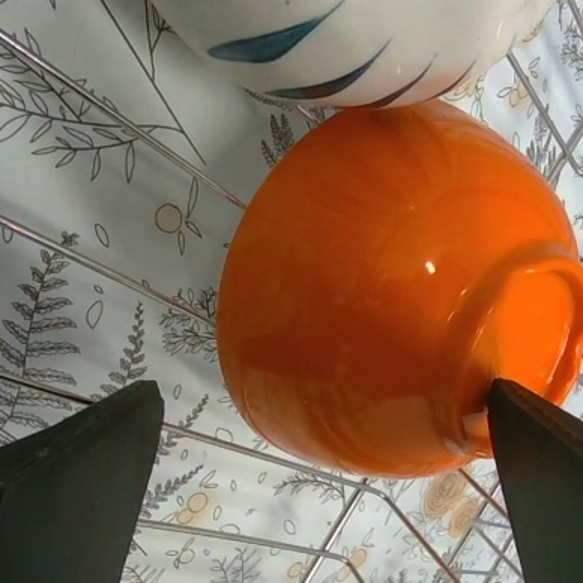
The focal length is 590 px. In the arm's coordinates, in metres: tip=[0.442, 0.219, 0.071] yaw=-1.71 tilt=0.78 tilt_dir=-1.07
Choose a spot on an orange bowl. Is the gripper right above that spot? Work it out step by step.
Orange bowl: pixel (403, 268)
Spot straight below the gripper: (322, 392)
Gap right in the image ≈ 0.009 m
Gap up in the image ≈ 0.037 m
Image right, in the arm's axes = (cos(yaw), sin(yaw)) = (cos(-1.71), sin(-1.71)) = (-0.139, -0.990)
Image up, in the arm's axes = (-sin(yaw), cos(yaw)) = (0.990, -0.139)
Move = gap right × image right + gap up × image up = 0.009 × (-0.139, -0.990) + 0.037 × (0.990, -0.139) = (0.035, -0.014) m
Target = tip + move = (0.442, 0.219) + (0.035, -0.014) = (0.477, 0.205) m
Distance to move = √(0.035² + (-0.014)²) = 0.038 m
Lined up (within 0.02 m)? 0.038 ≥ 0.02, so no
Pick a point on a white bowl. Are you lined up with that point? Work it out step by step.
White bowl: pixel (332, 27)
Spot straight below the gripper: (322, 392)
Gap right in the image ≈ -0.009 m
Gap up in the image ≈ 0.083 m
Image right, in the arm's axes = (cos(yaw), sin(yaw)) = (cos(-1.71), sin(-1.71)) = (-0.139, -0.990)
Image up, in the arm's axes = (-sin(yaw), cos(yaw)) = (0.990, -0.139)
Move = gap right × image right + gap up × image up = -0.009 × (-0.139, -0.990) + 0.083 × (0.990, -0.139) = (0.083, -0.003) m
Target = tip + move = (0.442, 0.219) + (0.083, -0.003) = (0.525, 0.216) m
Distance to move = √(0.083² + (-0.003)²) = 0.083 m
Lined up (within 0.02 m)? 0.083 ≥ 0.02, so no
